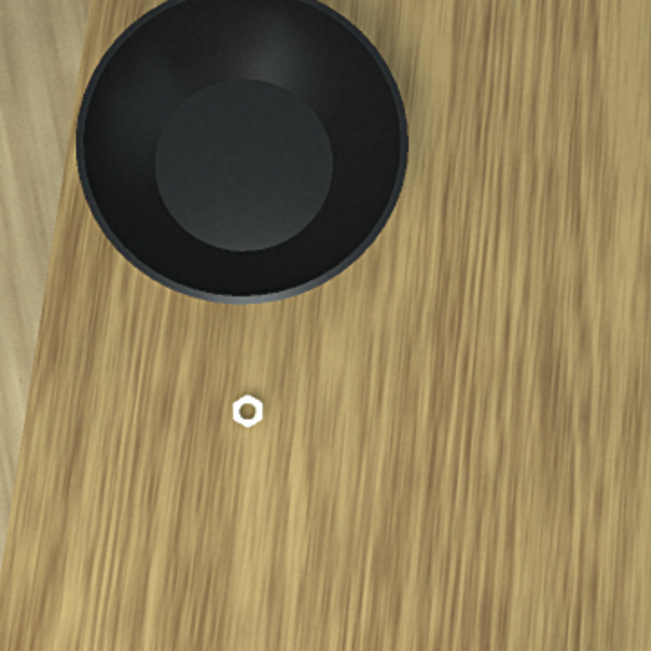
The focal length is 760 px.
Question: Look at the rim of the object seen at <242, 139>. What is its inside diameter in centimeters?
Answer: 11cm

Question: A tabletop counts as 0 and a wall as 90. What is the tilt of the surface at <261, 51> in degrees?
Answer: 45 deg

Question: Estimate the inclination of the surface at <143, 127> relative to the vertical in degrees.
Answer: 47 deg

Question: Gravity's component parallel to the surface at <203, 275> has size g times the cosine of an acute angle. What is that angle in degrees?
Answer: 40 deg

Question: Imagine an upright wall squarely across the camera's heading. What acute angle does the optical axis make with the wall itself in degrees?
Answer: 8 deg

